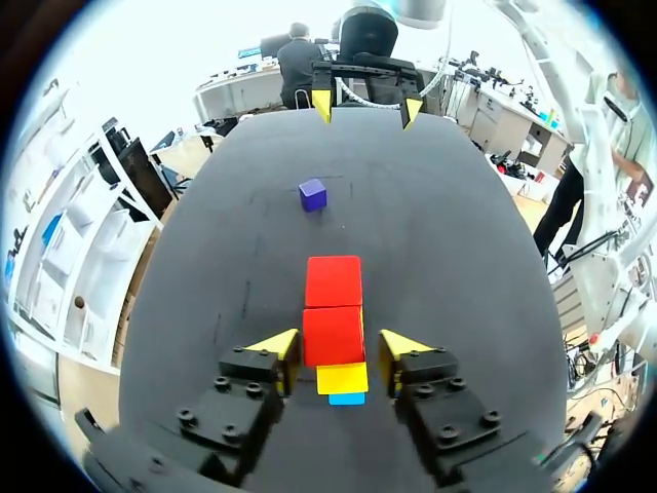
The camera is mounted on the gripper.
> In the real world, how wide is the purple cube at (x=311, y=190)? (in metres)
I'd say 0.036 m.
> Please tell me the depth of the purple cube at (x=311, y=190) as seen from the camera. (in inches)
11.4 in, roughly.
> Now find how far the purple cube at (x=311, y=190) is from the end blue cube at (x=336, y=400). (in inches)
Approximately 10.0 in.
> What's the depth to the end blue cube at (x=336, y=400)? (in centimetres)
Looks like 15.2 cm.
